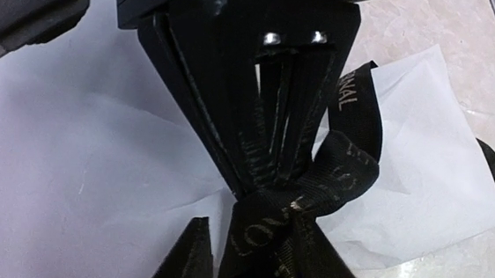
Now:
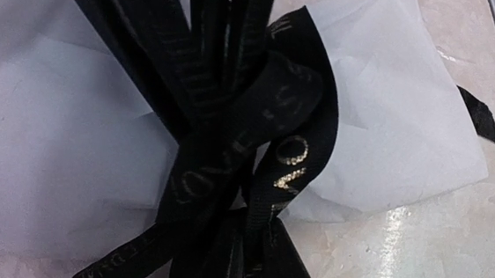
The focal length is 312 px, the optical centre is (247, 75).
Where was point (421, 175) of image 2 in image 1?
[449, 226]
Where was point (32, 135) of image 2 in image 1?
[110, 207]
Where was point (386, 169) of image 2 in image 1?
[422, 224]
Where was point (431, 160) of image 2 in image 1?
[457, 213]
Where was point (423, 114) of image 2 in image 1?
[450, 172]
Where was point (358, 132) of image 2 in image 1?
[402, 197]
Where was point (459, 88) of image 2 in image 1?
[479, 142]
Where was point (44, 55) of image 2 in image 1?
[109, 126]
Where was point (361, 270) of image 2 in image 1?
out of view
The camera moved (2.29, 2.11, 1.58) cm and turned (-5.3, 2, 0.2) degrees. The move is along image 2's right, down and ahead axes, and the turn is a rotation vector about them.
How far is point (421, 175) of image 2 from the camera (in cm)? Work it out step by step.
Same point in image 1: (449, 226)
Lens distortion: too large to triangulate
Depth ≈ 11.4 cm
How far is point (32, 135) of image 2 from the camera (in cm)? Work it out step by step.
Same point in image 1: (110, 207)
Lens distortion: too large to triangulate
Depth ≈ 9.8 cm
